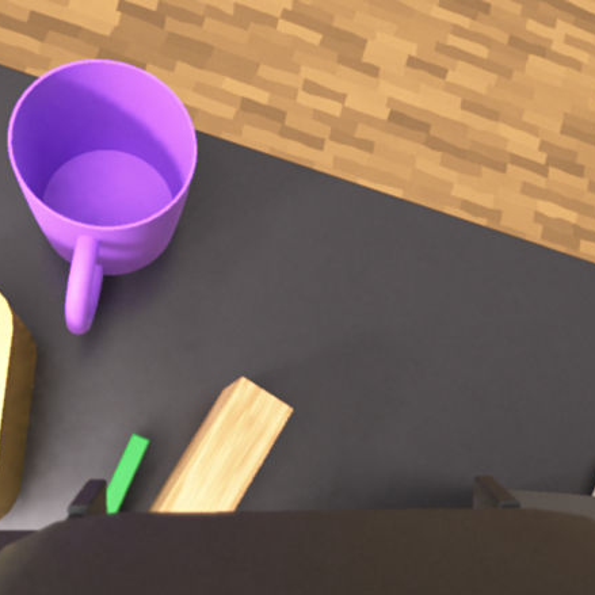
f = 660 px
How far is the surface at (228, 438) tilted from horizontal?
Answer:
about 0°
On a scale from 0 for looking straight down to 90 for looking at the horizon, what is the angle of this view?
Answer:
about 20°
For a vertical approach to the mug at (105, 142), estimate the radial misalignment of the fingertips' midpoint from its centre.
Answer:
about 16 centimetres
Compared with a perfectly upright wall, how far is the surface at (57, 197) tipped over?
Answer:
about 90°
